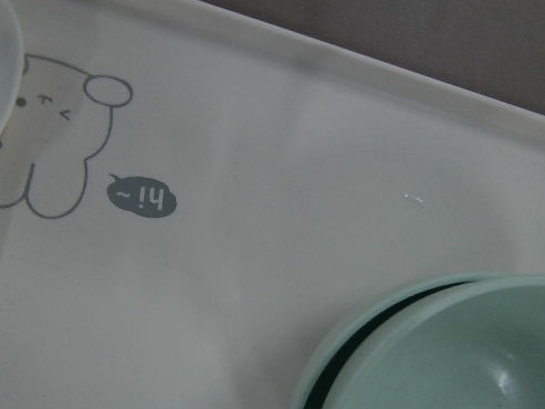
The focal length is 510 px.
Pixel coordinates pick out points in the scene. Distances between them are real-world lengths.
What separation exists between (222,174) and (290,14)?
0.238 ft

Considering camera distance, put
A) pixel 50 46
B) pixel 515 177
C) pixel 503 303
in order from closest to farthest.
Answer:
pixel 503 303
pixel 50 46
pixel 515 177

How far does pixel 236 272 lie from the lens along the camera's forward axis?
219 millimetres

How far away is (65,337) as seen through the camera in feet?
0.692

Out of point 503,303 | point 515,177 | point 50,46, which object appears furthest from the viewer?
point 515,177

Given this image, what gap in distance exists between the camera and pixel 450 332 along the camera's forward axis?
188 millimetres

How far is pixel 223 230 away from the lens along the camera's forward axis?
21.8cm

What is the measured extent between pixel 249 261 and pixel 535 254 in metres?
0.132

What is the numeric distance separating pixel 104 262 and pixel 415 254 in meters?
0.134

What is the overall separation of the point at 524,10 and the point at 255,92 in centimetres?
12.7

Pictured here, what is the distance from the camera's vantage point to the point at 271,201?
0.220 m

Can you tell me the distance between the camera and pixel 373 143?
225mm

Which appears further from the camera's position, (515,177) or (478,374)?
(515,177)

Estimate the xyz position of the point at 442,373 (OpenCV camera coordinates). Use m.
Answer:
(0.065, 0.064, 0.193)

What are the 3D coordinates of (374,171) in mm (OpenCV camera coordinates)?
(44, -14, 225)

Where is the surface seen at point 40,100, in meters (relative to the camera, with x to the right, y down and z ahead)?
(-0.092, -0.041, 0.207)

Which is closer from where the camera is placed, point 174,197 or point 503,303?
point 503,303

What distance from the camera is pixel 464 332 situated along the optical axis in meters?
0.188

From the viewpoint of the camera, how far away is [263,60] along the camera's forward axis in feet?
0.716

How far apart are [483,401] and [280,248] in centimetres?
10.1

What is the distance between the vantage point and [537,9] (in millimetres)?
233

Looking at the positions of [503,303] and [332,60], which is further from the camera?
[332,60]

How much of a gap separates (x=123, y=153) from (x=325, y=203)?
0.087 m
